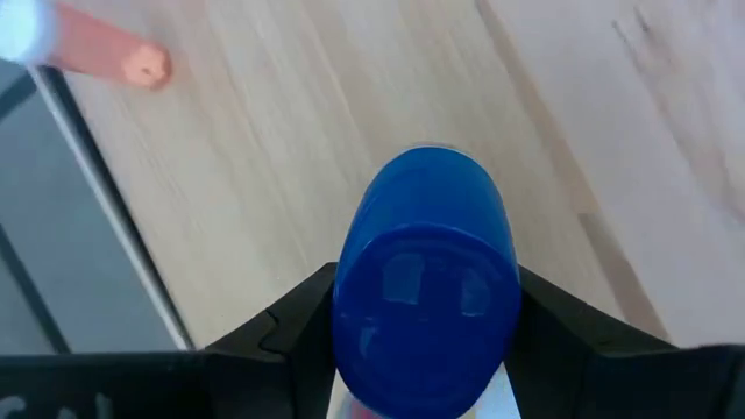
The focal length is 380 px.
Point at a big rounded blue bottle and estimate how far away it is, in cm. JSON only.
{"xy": [425, 312], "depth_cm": 7.7}
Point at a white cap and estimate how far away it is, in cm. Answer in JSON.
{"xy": [32, 47], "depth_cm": 12.7}
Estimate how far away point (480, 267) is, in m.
0.074
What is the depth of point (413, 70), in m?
0.159
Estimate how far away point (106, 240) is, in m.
1.279
